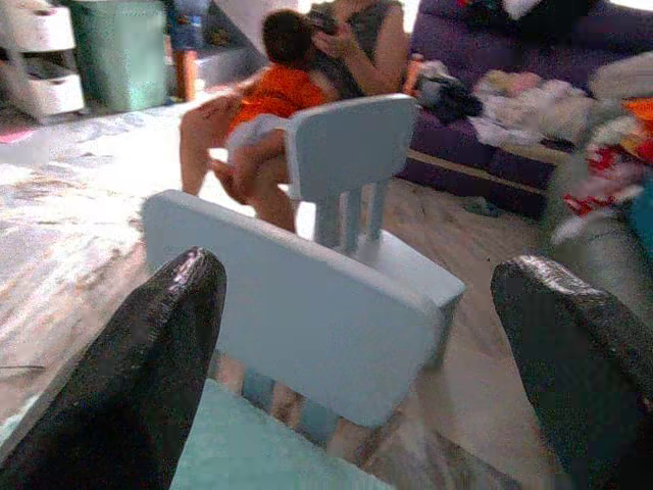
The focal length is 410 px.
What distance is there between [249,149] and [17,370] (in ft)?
2.481

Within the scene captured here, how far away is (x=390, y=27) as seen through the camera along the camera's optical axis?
125.8 centimetres

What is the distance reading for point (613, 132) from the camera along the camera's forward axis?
1142 millimetres

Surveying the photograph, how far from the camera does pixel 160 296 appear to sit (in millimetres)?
73

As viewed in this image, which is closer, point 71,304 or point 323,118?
point 323,118

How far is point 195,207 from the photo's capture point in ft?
1.515

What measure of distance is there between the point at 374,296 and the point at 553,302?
0.325 meters

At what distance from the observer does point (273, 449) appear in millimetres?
444

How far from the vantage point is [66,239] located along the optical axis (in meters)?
1.380

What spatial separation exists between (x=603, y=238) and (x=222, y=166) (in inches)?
37.79

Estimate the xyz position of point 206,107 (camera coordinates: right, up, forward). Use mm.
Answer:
(-361, 400, 1260)

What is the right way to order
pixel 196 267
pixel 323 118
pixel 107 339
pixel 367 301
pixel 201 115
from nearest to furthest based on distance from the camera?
1. pixel 107 339
2. pixel 196 267
3. pixel 367 301
4. pixel 323 118
5. pixel 201 115

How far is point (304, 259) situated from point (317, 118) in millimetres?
439

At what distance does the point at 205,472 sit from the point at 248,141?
85.8 centimetres

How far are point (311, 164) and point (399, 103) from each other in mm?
271

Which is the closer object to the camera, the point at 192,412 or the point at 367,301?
the point at 192,412

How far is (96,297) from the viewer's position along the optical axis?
1.195 meters

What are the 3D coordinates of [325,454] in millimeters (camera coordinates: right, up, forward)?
(0, -239, 466)

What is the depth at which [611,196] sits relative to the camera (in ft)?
3.495

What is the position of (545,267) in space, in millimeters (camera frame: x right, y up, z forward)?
(47, -6, 89)

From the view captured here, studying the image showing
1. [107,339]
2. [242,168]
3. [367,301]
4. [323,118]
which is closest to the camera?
[107,339]

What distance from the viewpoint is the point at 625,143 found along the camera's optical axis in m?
1.102

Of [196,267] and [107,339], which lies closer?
[107,339]
